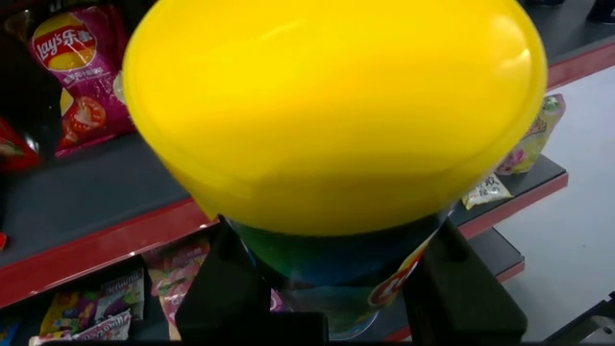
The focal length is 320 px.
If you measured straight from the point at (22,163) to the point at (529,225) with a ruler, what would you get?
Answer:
About 162.6 centimetres.
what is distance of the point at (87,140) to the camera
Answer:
It's 42.9 centimetres away.
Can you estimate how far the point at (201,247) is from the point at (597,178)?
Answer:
It comes to 179.0 centimetres.
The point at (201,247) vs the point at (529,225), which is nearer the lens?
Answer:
Closer: the point at (201,247)
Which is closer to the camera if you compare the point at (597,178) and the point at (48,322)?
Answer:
The point at (48,322) is closer to the camera.
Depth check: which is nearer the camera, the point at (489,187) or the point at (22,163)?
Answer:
The point at (22,163) is in front.
